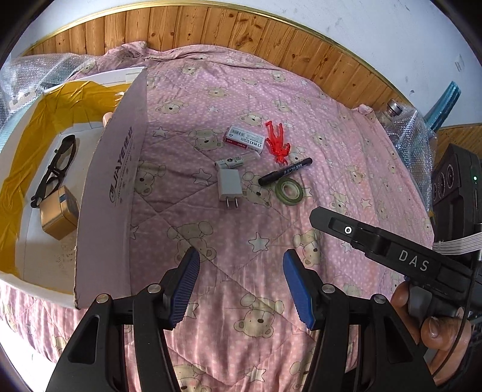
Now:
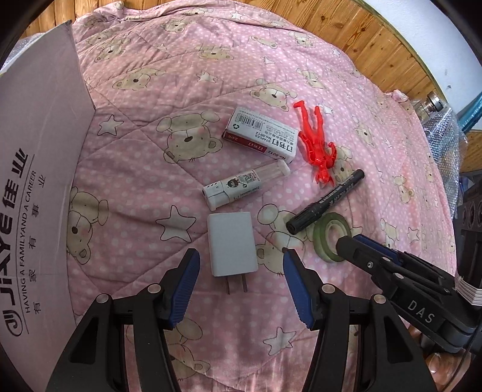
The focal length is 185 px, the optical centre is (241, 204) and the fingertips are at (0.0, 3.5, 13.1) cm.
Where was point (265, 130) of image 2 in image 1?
[246, 137]
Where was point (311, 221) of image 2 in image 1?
[272, 180]
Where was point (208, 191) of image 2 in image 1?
[217, 162]
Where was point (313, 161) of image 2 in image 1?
[274, 152]
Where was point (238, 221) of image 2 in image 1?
[232, 173]
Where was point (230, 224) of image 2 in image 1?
[229, 173]
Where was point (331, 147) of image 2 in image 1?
[287, 145]
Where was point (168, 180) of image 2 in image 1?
[197, 159]
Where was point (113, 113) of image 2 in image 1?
[161, 126]
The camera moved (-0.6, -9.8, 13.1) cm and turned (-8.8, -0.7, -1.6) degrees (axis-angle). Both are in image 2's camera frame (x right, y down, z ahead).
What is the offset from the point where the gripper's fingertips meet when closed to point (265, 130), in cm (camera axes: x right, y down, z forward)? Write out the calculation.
Same point in image 1: (246, 137)
Lens distortion: too large to triangulate
Depth by eye ≈ 16.2 cm
Right of the camera ≈ 2.3 cm
Down from the camera ≈ -6.8 cm
From the fingertips = (right, down, depth) - fingertips = (2.3, -6.8, 16.2) - (0.0, 3.5, 13.1) = (2.3, -10.3, 3.1) cm
Between the fingers? no
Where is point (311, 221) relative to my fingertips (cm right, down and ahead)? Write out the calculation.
Same point in image 1: (272, 180)
Lens distortion: small
Without the rotation = (272, 180) rotated by (8.8, 0.7, 1.6) degrees = (276, 151)
Disparity in y = 151 - 221 = -70 px
Pixels from centre = 151 - 204 = -53 px
Depth = (focal length * move down - pixels from centre * move ahead) / disparity = (185 * (-9.8) - (-53) * 13.1) / (-70) = (-1813 - (-694.3)) / (-70) = -1118.7 / (-70) = 16.0 cm
Right of the camera ≈ 6.4 cm
Down from the camera ≈ 1.5 cm
From the fingertips = (right, down, depth) - fingertips = (6.4, 1.5, 16.0) - (0.0, 3.5, 13.1) = (6.4, -2.0, 2.9) cm
Between the fingers? no
